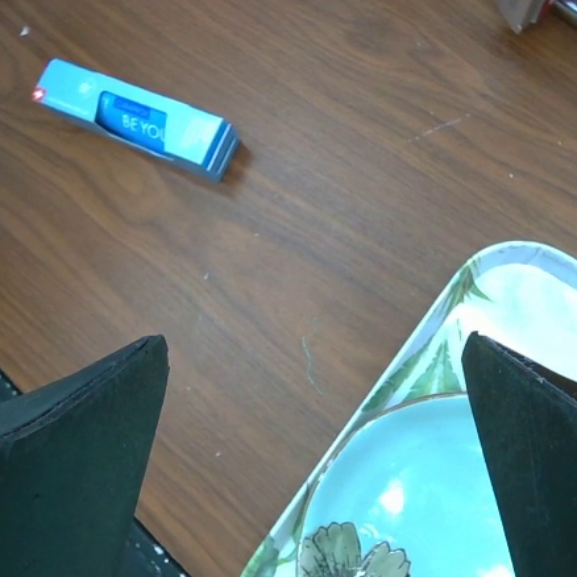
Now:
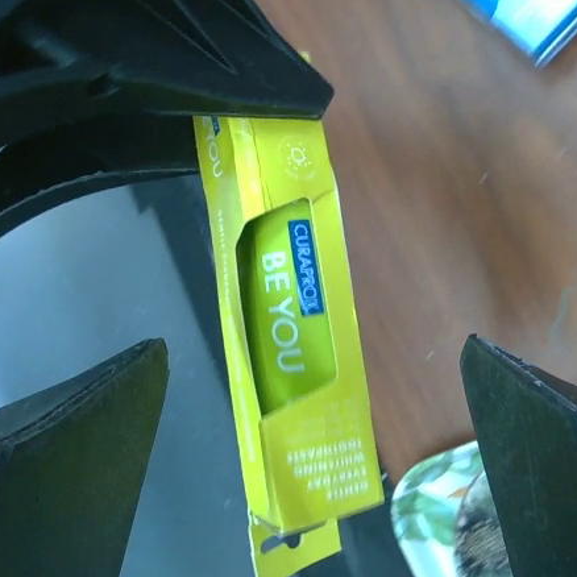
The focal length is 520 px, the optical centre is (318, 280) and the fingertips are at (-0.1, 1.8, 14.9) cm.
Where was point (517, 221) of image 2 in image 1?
[245, 300]
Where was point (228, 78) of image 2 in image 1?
out of view
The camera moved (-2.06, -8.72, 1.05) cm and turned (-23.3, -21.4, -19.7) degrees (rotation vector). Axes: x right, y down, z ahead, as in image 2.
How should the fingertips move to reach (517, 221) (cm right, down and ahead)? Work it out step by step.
Same point in image 1: (245, 300)
Lens distortion: small
Without the rotation = (245, 300) rotated by (23.3, 21.4, 19.7) degrees = (480, 86)
Shift in y = 86 - 221 = -135 px
Pixels from centre = 86 - 280 = -194 px
Depth = (focal length · move down - pixels from centre · move ahead) / shift = (520 · (-8.72) - (-194) · 1.05) / (-135) = (-4534.4 - (-203.7)) / (-135) = -4330.7 / (-135) = 32.1 cm
Right of the camera = (x - centre x) · depth / focal length = (517 - 318) · 32.1 / 520 = 12.3 cm
Down from the camera = (y - centre y) · depth / focal length = (221 - 280) · 32.1 / 520 = -3.6 cm
Offset = (right, down, depth) - fingertips = (12.3, -3.6, 32.1) - (-0.1, 1.8, 14.9) = (12.4, -5.4, 17.2) cm
Between the fingers? no
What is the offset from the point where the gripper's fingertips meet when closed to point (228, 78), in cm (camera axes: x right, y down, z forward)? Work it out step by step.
Same point in image 1: out of view, so can't triangulate
Depth by eye ≈ 15.9 cm
Right of the camera = (x - centre x) · depth / focal length = (228 - 318) · 15.9 / 520 = -2.8 cm
Down from the camera = (y - centre y) · depth / focal length = (78 - 280) · 15.9 / 520 = -6.2 cm
Offset = (right, down, depth) - fingertips = (-2.8, -6.2, 15.9) - (-0.1, 1.8, 14.9) = (-2.7, -8.0, 1.0) cm
Between the fingers? no
